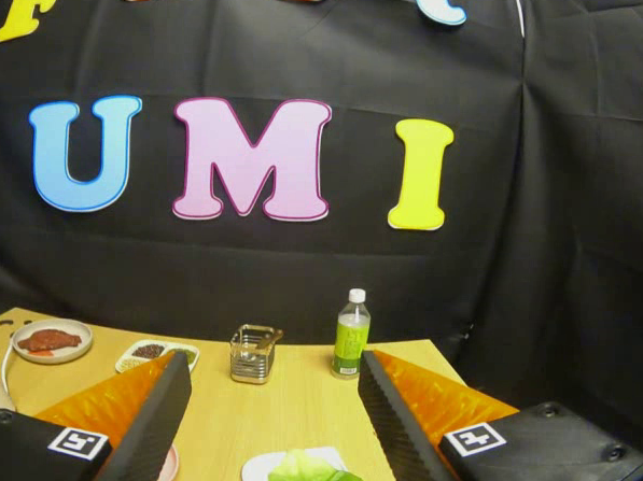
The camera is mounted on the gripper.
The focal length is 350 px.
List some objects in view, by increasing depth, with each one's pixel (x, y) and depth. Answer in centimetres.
1. metal wire basket: [252, 348], 59.5 cm
2. green plastic bottle: [353, 320], 59.7 cm
3. brown meat: [47, 339], 63.9 cm

